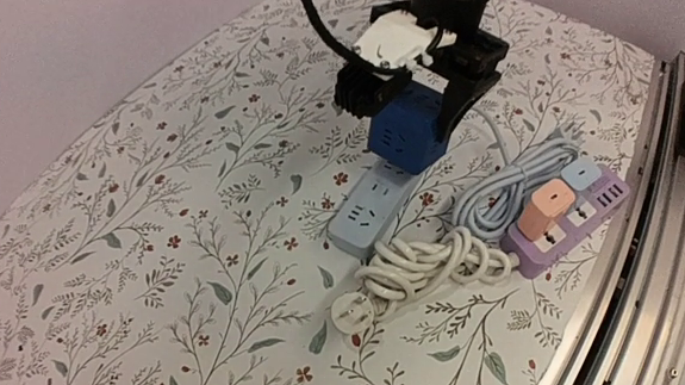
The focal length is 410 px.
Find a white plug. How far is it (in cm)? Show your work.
Position in the image: (353, 311)
Edge pixels: (330, 313), (374, 313)
Span in the image = 374 - 330 = 44 px
True span ≈ 3.5 cm
Distance = focal length · true span / span in the image = 410 · 3.5 / 44 = 32.6 cm
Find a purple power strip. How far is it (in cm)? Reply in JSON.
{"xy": [597, 204], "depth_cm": 35.2}
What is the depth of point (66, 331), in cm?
37.9
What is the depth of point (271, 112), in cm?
51.8
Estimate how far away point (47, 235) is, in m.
0.46
